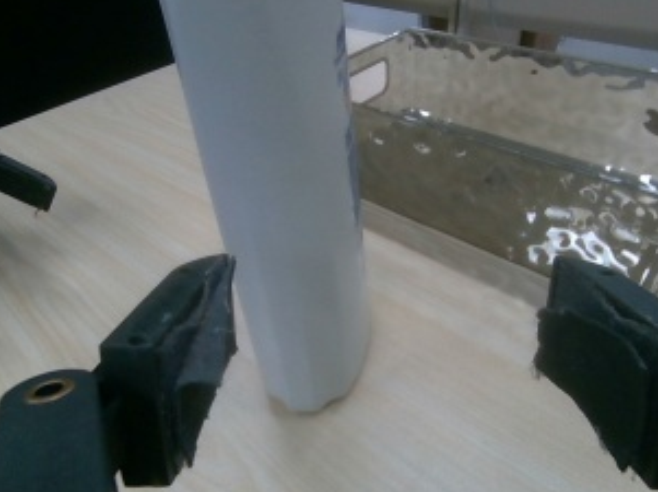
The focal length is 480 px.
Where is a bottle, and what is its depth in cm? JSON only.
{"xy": [256, 38], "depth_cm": 13.1}
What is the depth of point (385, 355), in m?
0.25
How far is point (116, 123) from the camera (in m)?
0.49
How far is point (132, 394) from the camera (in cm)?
6.8
